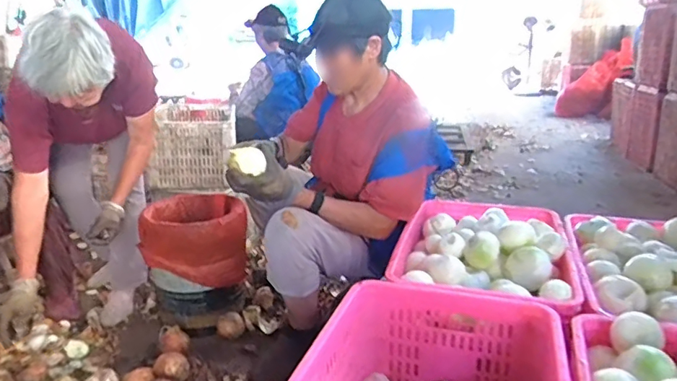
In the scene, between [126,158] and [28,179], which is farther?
[126,158]

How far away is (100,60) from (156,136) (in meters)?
0.768

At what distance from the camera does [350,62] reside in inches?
47.68

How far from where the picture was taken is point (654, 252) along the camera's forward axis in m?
1.031

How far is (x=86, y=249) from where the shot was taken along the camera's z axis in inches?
80.25

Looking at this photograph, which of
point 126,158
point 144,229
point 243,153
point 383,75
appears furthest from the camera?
point 126,158

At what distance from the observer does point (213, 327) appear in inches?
59.12

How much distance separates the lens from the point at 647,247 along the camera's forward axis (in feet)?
3.512

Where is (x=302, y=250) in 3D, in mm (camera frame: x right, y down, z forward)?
(-84, 137, 1157)

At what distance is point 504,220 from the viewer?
3.906 ft

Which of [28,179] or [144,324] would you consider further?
[144,324]

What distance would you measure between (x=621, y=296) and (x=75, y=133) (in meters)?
1.410

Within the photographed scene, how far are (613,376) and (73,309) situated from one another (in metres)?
1.545

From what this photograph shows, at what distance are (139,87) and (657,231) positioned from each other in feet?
4.845

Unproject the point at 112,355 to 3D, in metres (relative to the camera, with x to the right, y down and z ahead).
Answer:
(-0.653, 0.476, 1.452)

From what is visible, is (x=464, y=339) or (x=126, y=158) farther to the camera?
(x=126, y=158)

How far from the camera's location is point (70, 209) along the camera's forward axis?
168.0 centimetres

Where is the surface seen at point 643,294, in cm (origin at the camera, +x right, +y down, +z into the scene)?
(54.6, 18.6, 90.1)

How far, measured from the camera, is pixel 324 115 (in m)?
1.441

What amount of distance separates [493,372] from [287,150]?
84.0 centimetres

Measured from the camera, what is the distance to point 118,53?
56.08 inches

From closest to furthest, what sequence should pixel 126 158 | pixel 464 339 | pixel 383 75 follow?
1. pixel 464 339
2. pixel 383 75
3. pixel 126 158

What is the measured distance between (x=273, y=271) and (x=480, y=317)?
19.47 inches
